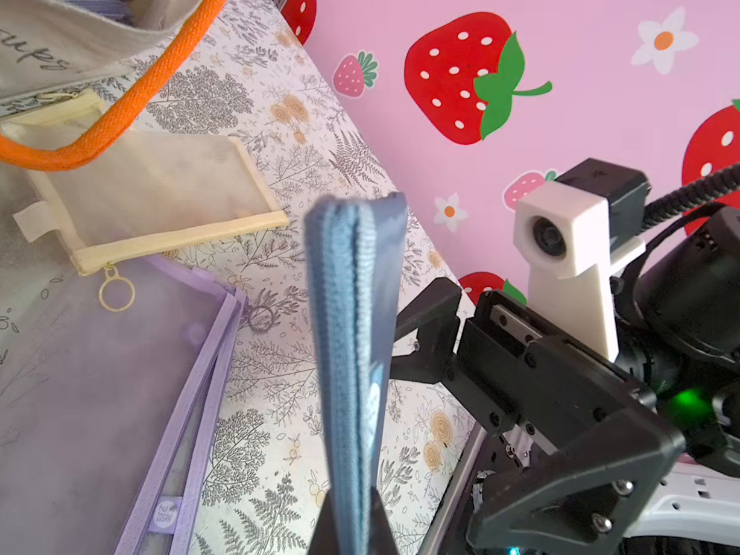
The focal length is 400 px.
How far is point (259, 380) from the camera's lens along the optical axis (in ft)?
1.171

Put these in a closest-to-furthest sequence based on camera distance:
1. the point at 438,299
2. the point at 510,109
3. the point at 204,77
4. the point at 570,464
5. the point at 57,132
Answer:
the point at 570,464 < the point at 438,299 < the point at 57,132 < the point at 204,77 < the point at 510,109

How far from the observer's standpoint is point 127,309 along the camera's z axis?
1.010ft

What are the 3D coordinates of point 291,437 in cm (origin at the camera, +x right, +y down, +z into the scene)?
(-6.9, 13.0, 35.3)

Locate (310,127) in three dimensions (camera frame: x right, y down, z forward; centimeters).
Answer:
(-8.6, -20.1, 57.5)

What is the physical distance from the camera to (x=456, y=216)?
676 millimetres

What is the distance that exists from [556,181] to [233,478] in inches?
11.48

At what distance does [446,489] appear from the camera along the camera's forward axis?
0.451 meters

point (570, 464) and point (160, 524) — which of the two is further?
point (160, 524)

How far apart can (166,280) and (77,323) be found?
71 millimetres

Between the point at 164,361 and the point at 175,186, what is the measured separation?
0.164 metres

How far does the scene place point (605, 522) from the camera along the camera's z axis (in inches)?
6.43

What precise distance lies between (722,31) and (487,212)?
1.055ft

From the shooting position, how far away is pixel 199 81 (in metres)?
0.469

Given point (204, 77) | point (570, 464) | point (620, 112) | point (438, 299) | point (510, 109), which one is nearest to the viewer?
point (570, 464)

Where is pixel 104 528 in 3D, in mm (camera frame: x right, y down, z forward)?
(-164, 145, 246)

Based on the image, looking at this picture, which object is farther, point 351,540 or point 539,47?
point 539,47

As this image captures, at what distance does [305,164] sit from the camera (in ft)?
1.740

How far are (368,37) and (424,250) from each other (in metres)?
0.340

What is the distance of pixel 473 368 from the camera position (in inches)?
8.91

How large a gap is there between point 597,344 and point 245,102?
1.572ft

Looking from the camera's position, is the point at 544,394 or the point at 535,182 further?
the point at 535,182

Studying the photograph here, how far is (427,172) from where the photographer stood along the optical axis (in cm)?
67.8
